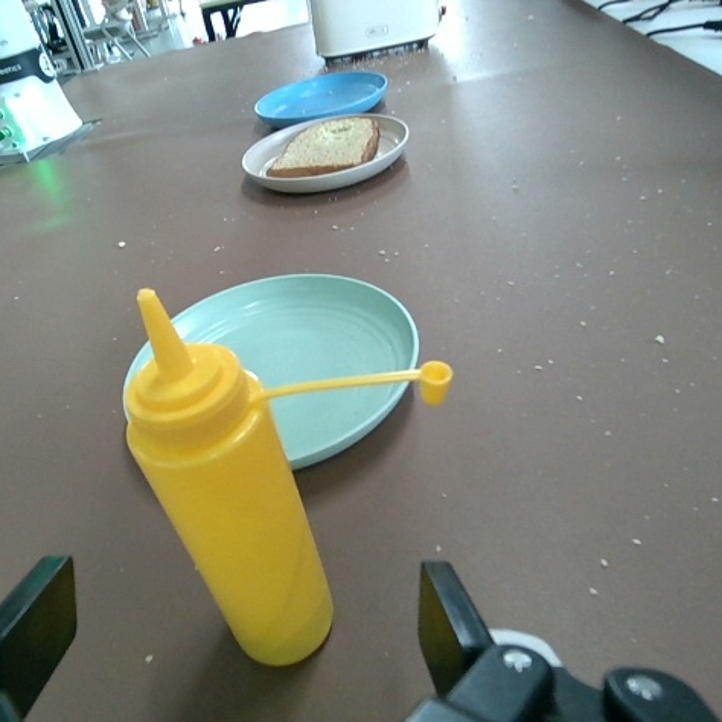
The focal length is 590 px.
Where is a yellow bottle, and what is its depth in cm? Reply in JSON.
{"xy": [201, 433], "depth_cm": 17.3}
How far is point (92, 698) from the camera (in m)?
0.262
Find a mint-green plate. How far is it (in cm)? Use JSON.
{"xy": [293, 326], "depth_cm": 44.5}
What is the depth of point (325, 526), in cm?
31.0
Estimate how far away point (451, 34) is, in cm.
111.9
